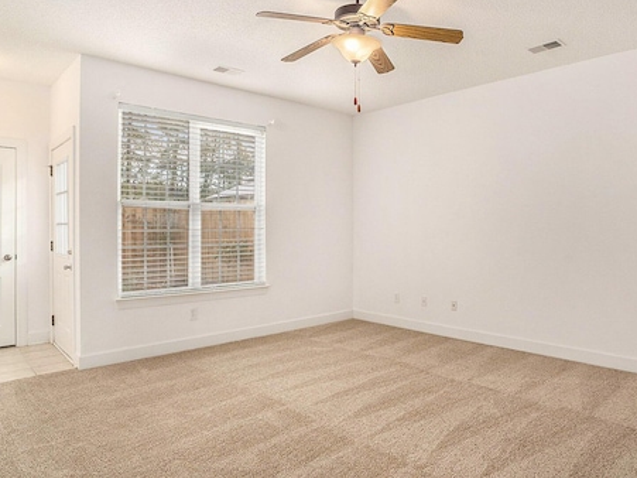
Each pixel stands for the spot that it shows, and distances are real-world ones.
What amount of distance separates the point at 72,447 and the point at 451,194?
4.15 metres

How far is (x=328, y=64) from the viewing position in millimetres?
4288

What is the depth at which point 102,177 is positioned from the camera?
4393mm

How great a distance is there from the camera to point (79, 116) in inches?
168

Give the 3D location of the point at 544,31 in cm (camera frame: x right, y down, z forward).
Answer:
(176, -161, 346)

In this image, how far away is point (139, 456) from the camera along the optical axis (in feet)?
8.77

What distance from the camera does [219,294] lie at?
202 inches

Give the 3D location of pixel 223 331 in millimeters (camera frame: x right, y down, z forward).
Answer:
(-1010, 996, 5139)

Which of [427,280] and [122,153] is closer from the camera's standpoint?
[122,153]

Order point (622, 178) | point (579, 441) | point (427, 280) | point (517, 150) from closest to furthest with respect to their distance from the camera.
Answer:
point (579, 441) < point (622, 178) < point (517, 150) < point (427, 280)

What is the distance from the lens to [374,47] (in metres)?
2.89

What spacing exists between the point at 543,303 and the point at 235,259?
3277 mm

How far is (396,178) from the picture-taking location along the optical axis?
19.2 ft

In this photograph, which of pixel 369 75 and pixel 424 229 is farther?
pixel 424 229

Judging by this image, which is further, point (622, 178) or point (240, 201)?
point (240, 201)

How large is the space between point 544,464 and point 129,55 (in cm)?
440

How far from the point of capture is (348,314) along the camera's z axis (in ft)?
20.9

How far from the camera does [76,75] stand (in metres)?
4.34

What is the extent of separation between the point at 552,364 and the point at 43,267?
17.4ft

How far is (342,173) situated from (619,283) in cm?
355

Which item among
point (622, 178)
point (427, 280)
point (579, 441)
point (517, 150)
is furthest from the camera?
point (427, 280)

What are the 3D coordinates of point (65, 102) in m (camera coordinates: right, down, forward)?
(-2.45, -1.33, 4.68)

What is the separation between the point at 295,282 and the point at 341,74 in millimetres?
2527
